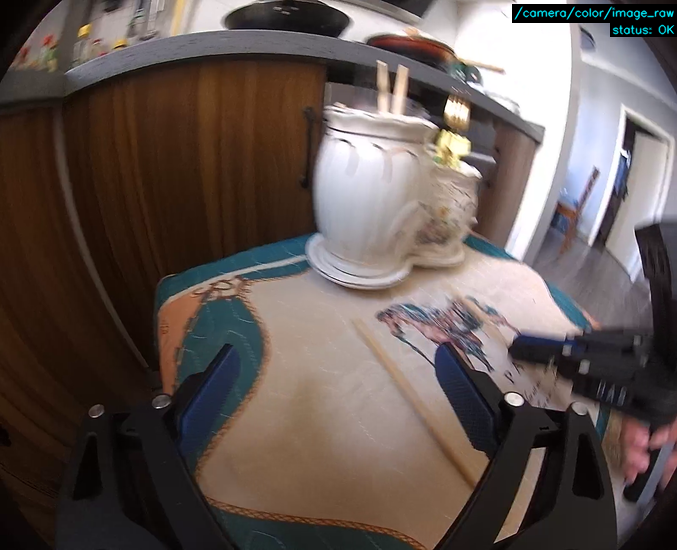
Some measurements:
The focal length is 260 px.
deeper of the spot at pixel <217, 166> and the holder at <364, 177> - the spot at pixel <217, 166>
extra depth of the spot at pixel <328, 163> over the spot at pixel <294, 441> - 51 mm
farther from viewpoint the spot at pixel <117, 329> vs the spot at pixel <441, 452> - the spot at pixel <117, 329>
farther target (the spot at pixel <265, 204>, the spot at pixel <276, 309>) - the spot at pixel <265, 204>
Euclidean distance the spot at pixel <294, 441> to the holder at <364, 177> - 170 mm
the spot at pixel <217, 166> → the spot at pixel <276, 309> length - 307 mm
